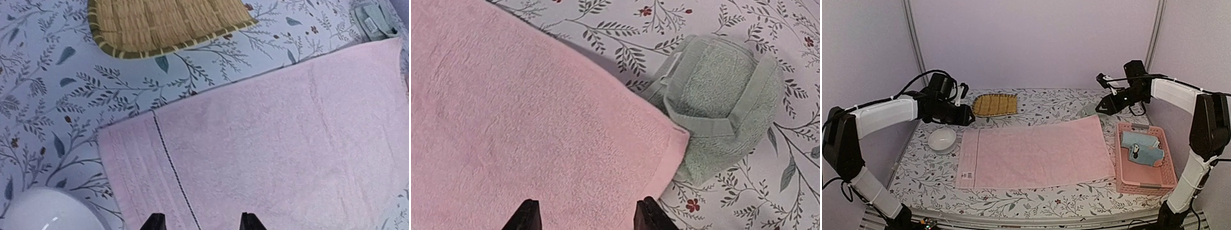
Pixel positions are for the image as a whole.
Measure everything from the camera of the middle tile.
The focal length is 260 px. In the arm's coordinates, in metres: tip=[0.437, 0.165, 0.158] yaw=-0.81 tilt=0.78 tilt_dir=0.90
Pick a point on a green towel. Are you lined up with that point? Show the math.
Green towel: pixel (720, 102)
Going straight down, the gripper lands at: (608, 182)
Offset right in the image ≈ 0.101 m
Offset up in the image ≈ 0.061 m
Image right, in the arm's axes = (cos(yaw), sin(yaw)) = (cos(-0.81), sin(-0.81)) = (0.689, -0.724)
Image up, in the arm's axes = (-sin(yaw), cos(yaw)) = (0.724, 0.689)
Move = offset right × image right + offset up × image up = 0.101 × (0.689, -0.724) + 0.061 × (0.724, 0.689) = (0.114, -0.031) m
Target = tip + move = (0.437, 0.165) + (0.114, -0.031) = (0.551, 0.134) m
Distance to move = √(0.114² + (-0.031)²) = 0.118 m
Lined up (within 0.02 m)? 0.118 ≥ 0.02, so no
